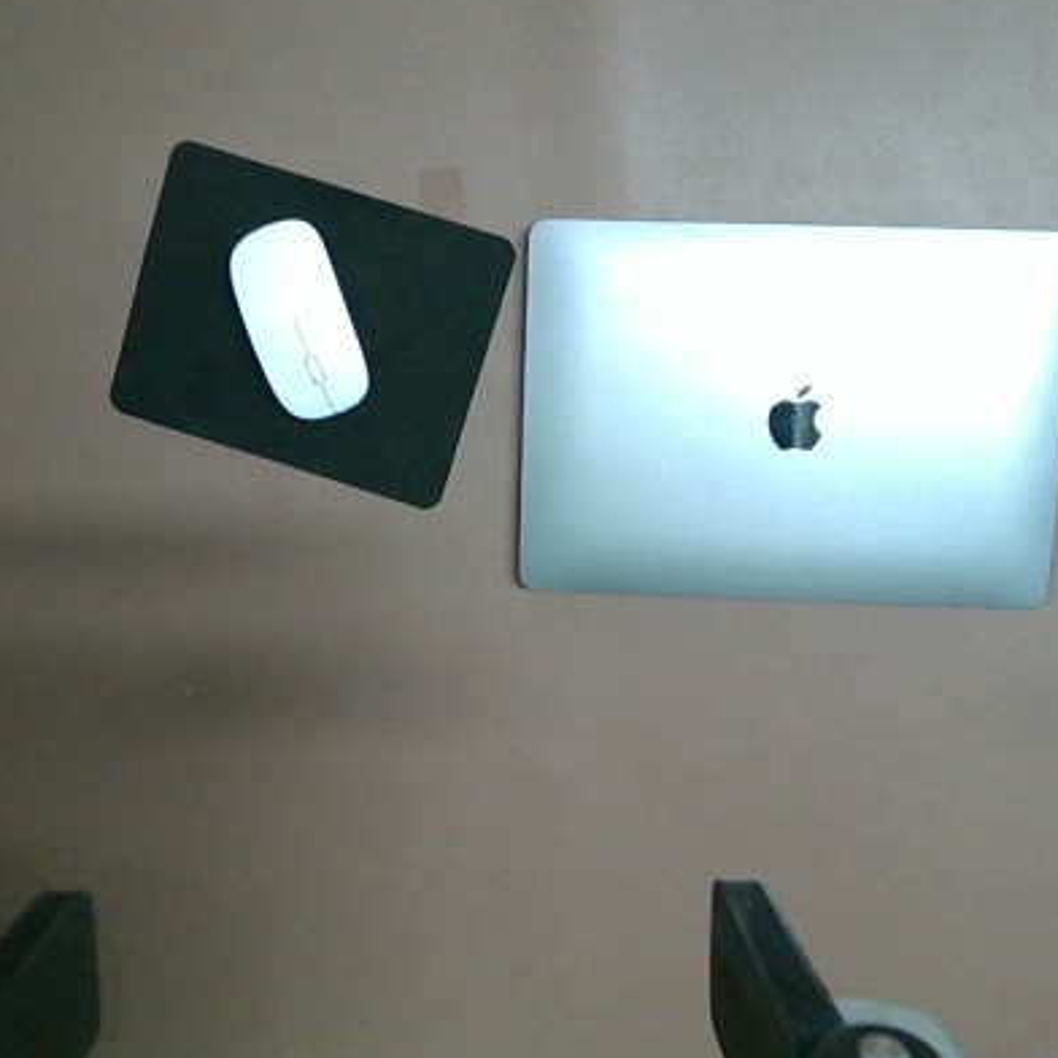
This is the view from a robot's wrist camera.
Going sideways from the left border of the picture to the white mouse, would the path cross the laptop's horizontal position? no
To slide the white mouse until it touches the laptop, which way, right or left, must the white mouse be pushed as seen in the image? right
